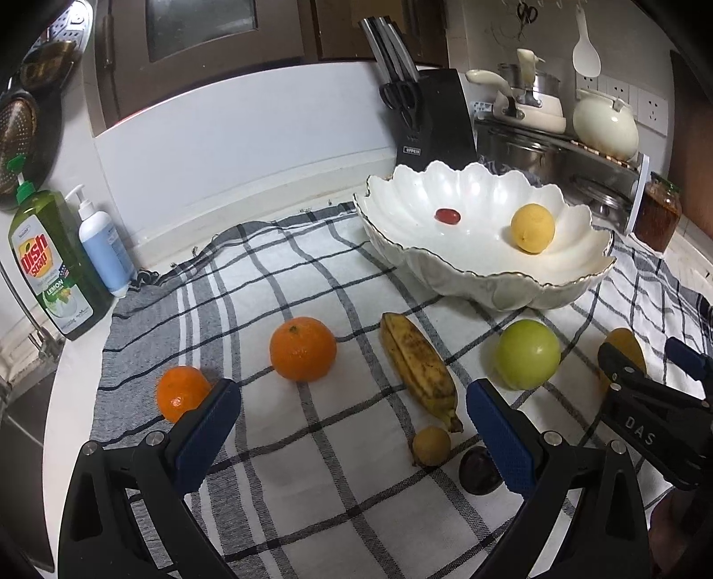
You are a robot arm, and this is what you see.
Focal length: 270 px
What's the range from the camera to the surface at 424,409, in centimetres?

16.7

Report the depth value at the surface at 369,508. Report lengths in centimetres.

12.3

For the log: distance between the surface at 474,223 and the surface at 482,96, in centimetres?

42.5

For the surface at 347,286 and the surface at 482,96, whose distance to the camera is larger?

surface at 482,96

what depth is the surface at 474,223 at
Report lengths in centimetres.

32.9

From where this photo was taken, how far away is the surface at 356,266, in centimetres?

29.4

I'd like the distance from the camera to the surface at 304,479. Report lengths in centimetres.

14.0

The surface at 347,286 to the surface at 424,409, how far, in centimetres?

14.5

